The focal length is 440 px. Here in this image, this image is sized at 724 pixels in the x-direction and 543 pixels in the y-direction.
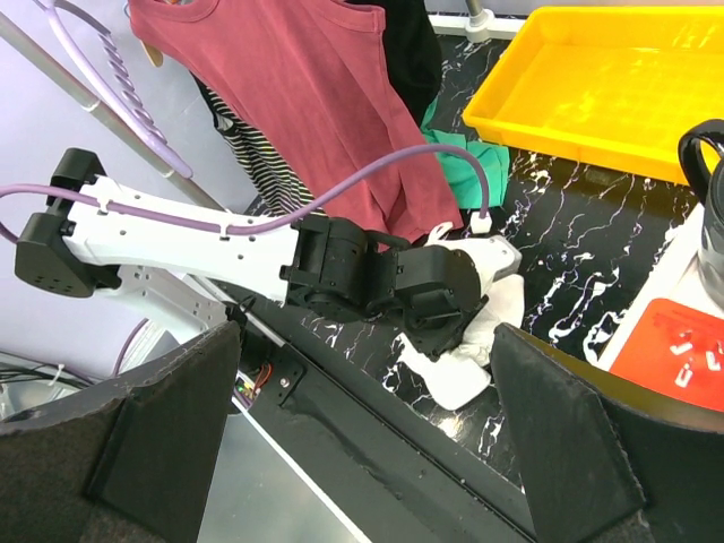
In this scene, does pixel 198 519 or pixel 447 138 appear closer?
pixel 198 519

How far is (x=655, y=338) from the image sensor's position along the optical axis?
227mm

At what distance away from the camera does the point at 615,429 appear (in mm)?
73

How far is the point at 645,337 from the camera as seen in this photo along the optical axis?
230 millimetres

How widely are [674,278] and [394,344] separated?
0.402 metres

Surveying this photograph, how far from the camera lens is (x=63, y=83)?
50.2 cm

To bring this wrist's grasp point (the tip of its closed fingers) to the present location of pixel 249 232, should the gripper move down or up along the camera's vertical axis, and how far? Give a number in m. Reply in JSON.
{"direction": "up", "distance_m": 0.056}

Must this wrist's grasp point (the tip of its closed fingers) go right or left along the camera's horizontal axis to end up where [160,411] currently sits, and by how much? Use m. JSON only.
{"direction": "left", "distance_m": 0.043}

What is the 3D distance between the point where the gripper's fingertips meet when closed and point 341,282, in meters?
0.218

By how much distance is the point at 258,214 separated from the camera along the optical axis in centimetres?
91.3

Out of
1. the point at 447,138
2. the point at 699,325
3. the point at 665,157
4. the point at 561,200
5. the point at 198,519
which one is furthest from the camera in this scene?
the point at 447,138

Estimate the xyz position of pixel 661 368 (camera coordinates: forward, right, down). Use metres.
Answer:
(0.219, 0.147, 0.046)

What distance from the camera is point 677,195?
0.549 meters

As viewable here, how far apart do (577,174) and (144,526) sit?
666 mm

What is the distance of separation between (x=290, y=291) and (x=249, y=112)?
14.81 inches

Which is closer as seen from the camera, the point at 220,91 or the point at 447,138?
the point at 220,91

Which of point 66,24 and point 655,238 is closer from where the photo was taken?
point 655,238

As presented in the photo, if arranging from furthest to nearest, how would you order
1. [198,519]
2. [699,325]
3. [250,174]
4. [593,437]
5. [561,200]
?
[250,174] > [561,200] > [699,325] > [198,519] > [593,437]

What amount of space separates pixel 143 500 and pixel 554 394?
89 millimetres

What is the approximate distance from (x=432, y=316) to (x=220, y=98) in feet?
1.751

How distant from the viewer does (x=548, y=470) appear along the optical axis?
0.102 m

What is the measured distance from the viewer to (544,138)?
61.9 cm

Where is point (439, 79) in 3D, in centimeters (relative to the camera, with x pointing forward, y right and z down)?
(65.5, 10.8, -29.2)

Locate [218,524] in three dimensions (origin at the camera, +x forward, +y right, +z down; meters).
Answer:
(0.635, -0.214, 0.359)

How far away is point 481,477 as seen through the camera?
0.510 metres

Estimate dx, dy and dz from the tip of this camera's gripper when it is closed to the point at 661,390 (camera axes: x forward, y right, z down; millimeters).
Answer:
(65, 146, 37)

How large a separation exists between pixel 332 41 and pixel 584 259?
410 mm
